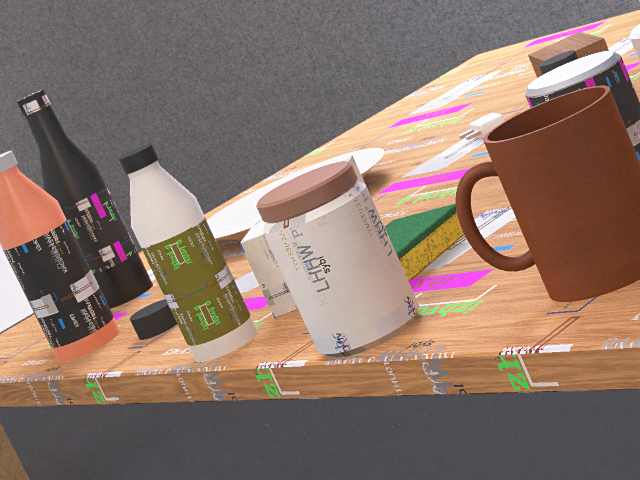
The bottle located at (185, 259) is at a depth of 1.28 meters.
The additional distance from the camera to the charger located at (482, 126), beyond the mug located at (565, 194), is 0.66 meters.
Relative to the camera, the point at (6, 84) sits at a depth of 5.92 meters.
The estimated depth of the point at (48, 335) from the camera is 1.53 meters.
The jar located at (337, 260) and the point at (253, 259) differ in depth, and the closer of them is the jar located at (337, 260).
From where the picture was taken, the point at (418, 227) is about 1.31 meters away.
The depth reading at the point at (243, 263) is 1.61 meters.
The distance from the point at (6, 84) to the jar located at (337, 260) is 4.97 meters.
